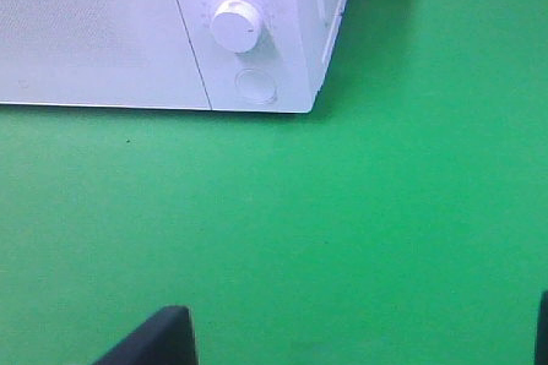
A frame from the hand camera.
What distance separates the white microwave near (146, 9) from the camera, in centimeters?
roughly 47.9 cm
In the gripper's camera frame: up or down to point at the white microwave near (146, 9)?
up
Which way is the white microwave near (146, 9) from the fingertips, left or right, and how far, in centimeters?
left 15.2 cm
